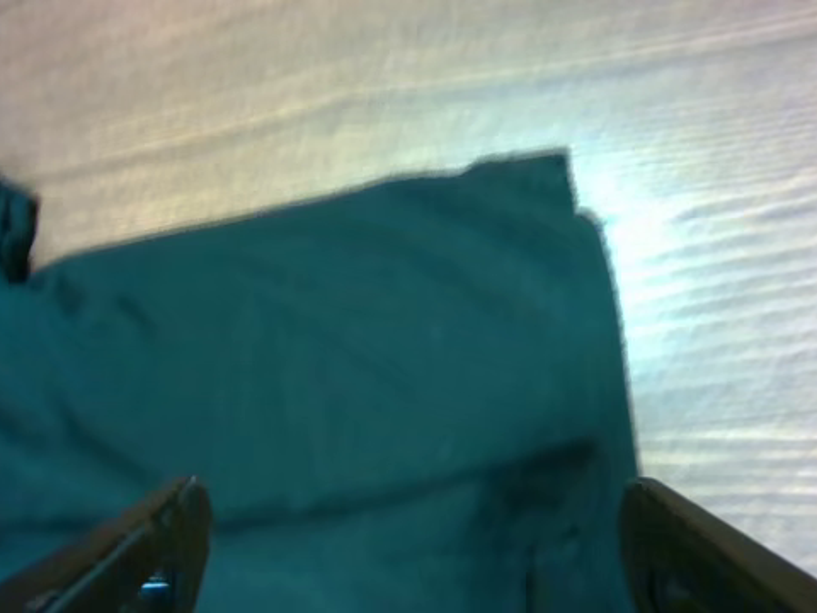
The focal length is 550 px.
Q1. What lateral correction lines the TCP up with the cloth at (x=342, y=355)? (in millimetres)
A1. About 42 millimetres to the left.

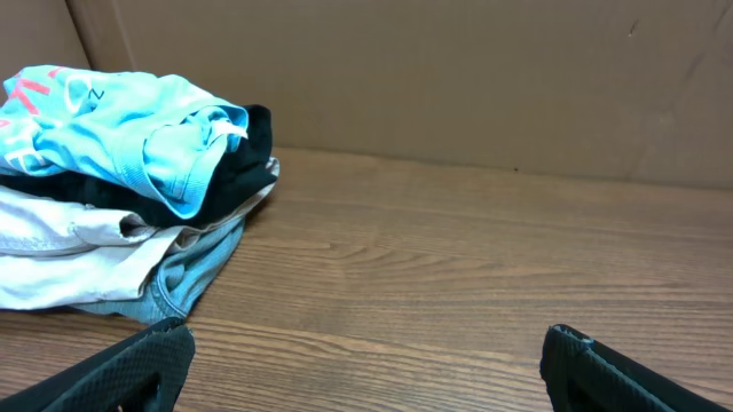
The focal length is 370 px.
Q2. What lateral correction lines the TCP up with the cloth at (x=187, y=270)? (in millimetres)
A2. About 154 millimetres to the left.

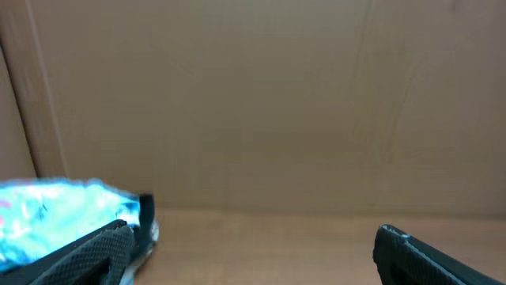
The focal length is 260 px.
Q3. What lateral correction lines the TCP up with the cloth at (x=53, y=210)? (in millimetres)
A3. About 295 millimetres to the left.

